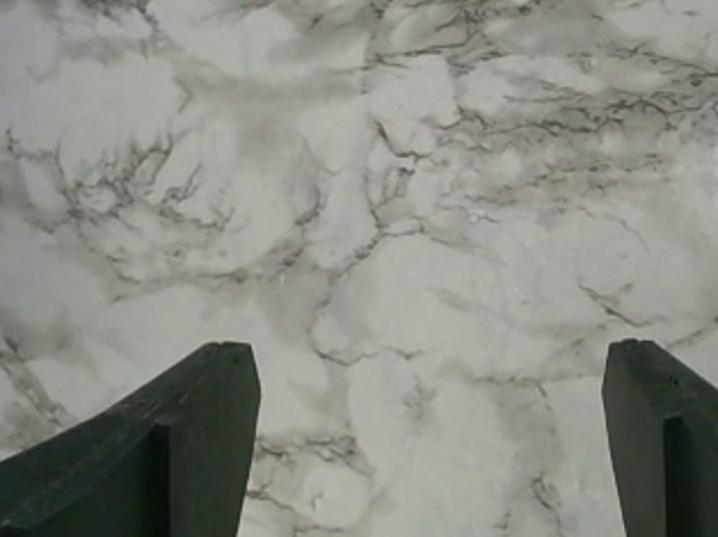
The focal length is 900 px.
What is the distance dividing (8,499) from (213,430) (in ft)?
0.140

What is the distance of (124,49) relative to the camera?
0.475 meters

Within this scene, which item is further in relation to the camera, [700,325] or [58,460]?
[700,325]

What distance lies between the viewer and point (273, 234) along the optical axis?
1.319 ft

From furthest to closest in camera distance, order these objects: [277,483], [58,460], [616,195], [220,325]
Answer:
1. [220,325]
2. [277,483]
3. [616,195]
4. [58,460]

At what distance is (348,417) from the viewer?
1.215ft

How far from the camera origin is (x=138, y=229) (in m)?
0.463

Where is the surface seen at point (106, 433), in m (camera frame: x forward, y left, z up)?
(0.106, 0.028, -0.019)

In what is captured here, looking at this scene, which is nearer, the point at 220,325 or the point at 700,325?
the point at 700,325

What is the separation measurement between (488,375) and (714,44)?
0.140m

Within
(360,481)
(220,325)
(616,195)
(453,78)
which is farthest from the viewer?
(220,325)

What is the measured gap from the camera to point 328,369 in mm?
379

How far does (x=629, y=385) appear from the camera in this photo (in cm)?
12.8

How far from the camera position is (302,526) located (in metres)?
0.385

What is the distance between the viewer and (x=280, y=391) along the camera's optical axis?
0.396 meters

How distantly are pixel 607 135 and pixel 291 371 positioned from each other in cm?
17.1

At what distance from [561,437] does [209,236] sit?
19.8 cm

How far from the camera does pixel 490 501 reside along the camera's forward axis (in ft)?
1.069

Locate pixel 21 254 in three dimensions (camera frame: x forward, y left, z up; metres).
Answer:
(0.529, 0.188, 0.008)

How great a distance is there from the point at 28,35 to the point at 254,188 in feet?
0.697

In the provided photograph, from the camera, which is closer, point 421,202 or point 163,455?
point 163,455

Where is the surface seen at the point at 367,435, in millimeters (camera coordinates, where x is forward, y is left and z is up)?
(364, -4, -67)

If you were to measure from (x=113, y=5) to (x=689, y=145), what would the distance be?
324 mm
